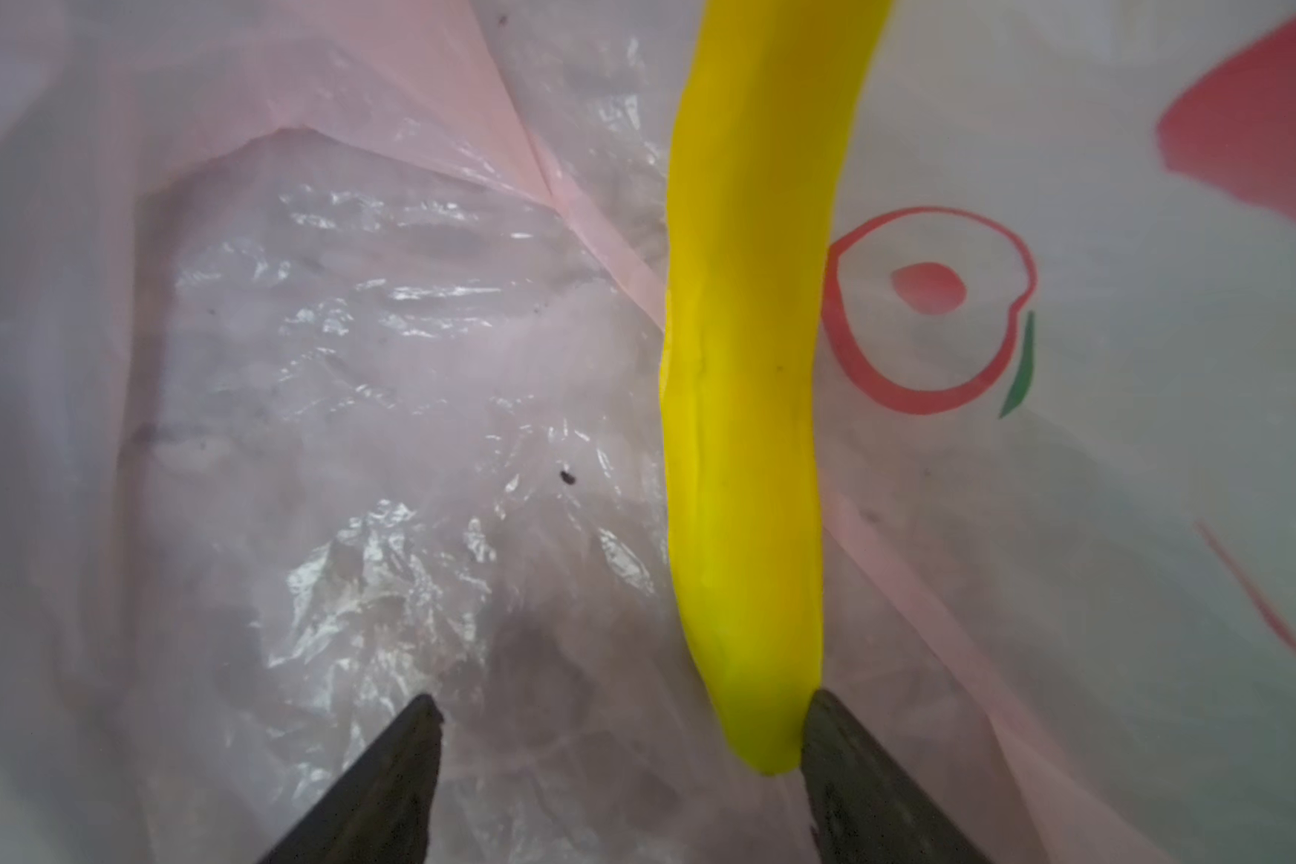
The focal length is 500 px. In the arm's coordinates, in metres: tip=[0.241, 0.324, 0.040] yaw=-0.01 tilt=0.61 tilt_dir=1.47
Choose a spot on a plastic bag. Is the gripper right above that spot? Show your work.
Plastic bag: pixel (284, 359)
Where the gripper would land: (611, 677)
Offset right in the image ≈ -0.077 m
Offset up in the image ≈ 0.070 m
Image right, in the arm's axes = (cos(yaw), sin(yaw)) = (cos(-0.01), sin(-0.01)) = (1.000, -0.010)
Image up, in the arm's axes = (-sin(yaw), cos(yaw)) = (0.010, 1.000)
Move = offset right × image right + offset up × image up = -0.077 × (1.000, -0.010) + 0.070 × (0.010, 1.000) = (-0.076, 0.071) m
Target = tip + move = (0.241, 0.324) + (-0.076, 0.071) = (0.165, 0.395) m
Length of the move = √((-0.076)² + 0.071²) = 0.104 m
Lined up (within 0.02 m)? 0.104 ≥ 0.02, so no
